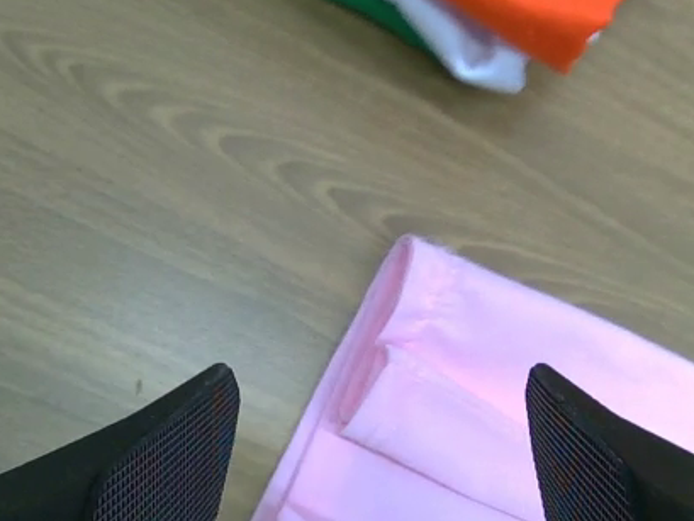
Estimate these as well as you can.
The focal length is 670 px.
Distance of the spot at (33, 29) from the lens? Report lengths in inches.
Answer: Roughly 11.4in from the viewpoint.
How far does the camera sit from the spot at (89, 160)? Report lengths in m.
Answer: It's about 0.278m away.
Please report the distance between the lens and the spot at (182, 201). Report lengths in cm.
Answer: The depth is 28.0cm.
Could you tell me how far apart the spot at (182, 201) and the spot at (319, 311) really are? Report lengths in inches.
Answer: approx 2.8in
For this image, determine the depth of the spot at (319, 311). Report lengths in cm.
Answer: Roughly 27.7cm from the viewpoint.
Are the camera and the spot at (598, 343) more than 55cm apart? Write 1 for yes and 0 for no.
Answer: 0
